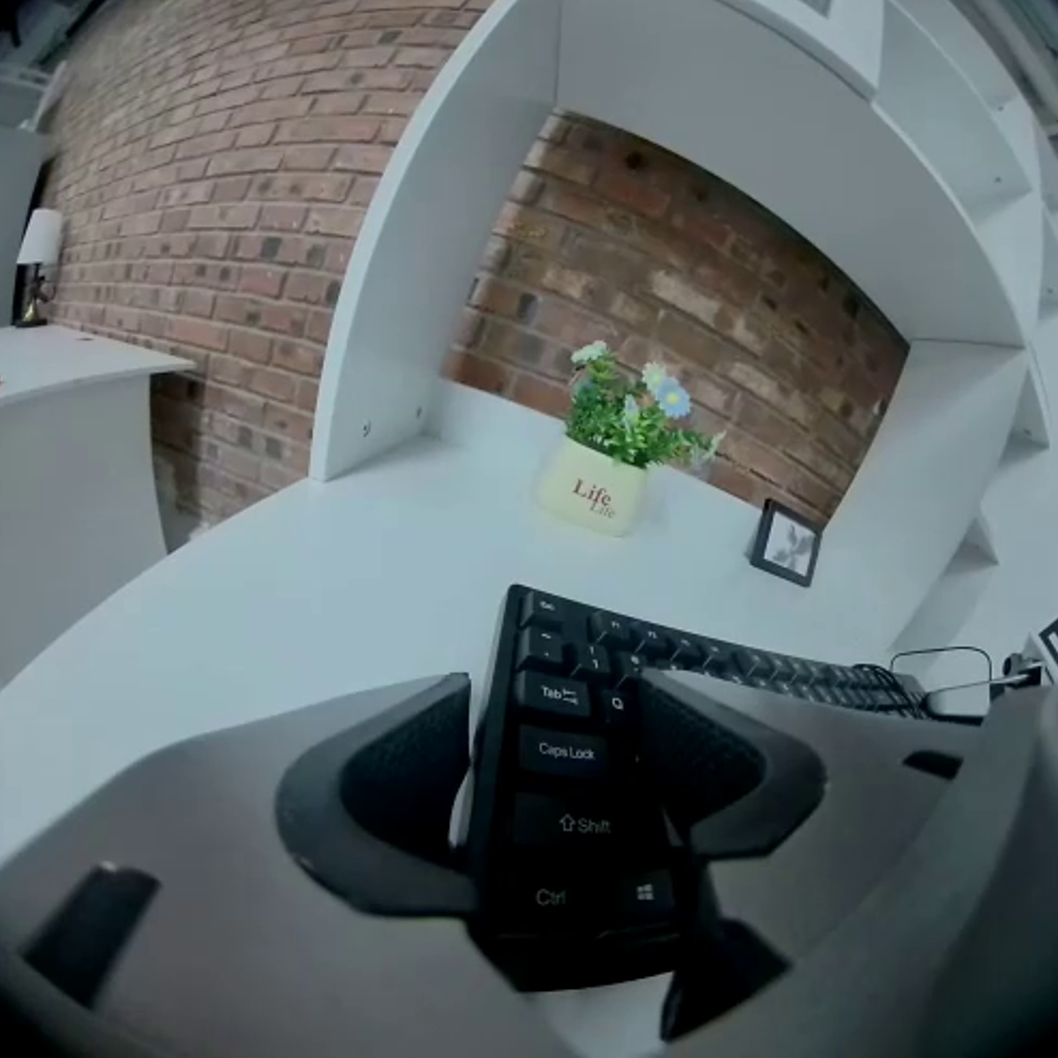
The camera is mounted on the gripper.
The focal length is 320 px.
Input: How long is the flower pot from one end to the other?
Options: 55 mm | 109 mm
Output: 109 mm
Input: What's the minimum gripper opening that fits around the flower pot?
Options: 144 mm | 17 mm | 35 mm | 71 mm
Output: 71 mm
